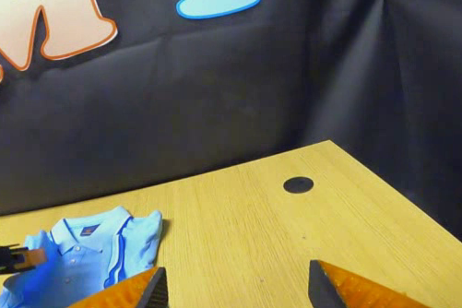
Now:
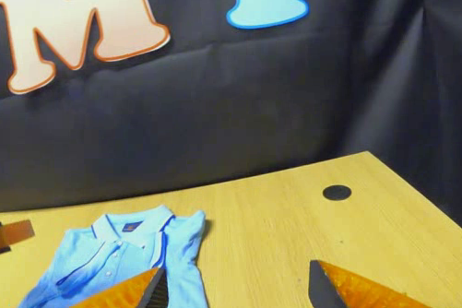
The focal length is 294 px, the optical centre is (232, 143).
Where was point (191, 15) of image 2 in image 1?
[139, 7]
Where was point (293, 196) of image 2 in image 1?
[253, 191]
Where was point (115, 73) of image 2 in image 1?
[63, 71]
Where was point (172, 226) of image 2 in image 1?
[130, 228]
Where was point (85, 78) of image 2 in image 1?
[33, 79]
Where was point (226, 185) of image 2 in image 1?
[183, 183]
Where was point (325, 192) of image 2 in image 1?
[287, 185]
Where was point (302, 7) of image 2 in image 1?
out of view
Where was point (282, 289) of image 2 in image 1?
[244, 289]
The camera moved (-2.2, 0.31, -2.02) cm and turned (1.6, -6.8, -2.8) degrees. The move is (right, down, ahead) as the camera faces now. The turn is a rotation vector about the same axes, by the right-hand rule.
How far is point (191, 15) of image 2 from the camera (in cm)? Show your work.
Same point in image 1: (139, 7)
Lens distortion: too large to triangulate
Depth by eye ≈ 51.4 cm
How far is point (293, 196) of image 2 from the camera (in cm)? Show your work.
Same point in image 1: (253, 191)
Lens distortion: too large to triangulate
Depth by eye ≈ 53.3 cm
